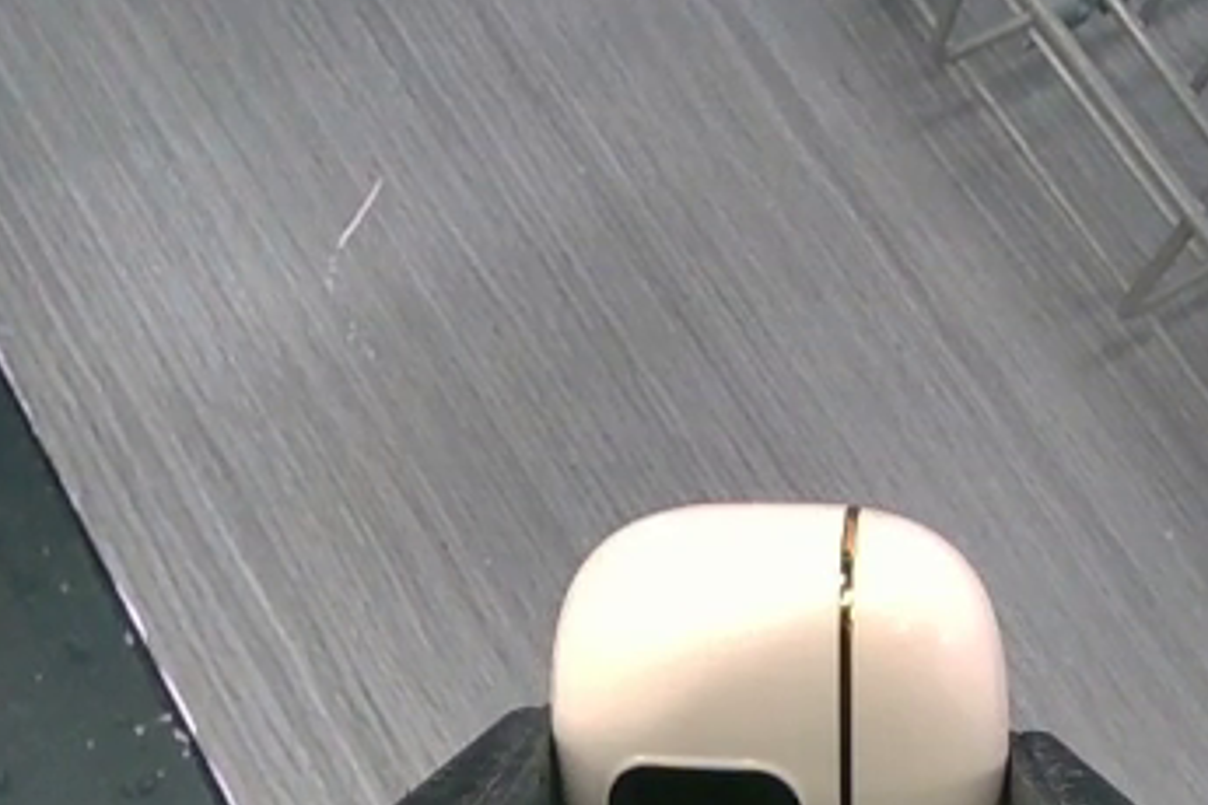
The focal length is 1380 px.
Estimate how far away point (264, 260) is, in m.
0.36
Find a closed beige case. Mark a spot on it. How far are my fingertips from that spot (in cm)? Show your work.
Where the fingertips would meet: pixel (777, 766), depth ≈ 14.9 cm
Closed beige case: pixel (779, 708), depth ≈ 12.4 cm
Ahead = object depth - fingertip depth = 12.4 - 14.9 = -2.5 cm
Right of the fingertips ≈ 0.1 cm
Down from the fingertips ≈ -0.8 cm
Total distance = sqrt(ahead^2 + right^2 + down^2) = sqrt((-2.5)^2 + 0.1^2 + (-0.8)^2) = 2.6 cm
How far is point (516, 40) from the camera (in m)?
0.40
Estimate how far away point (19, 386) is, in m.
0.35
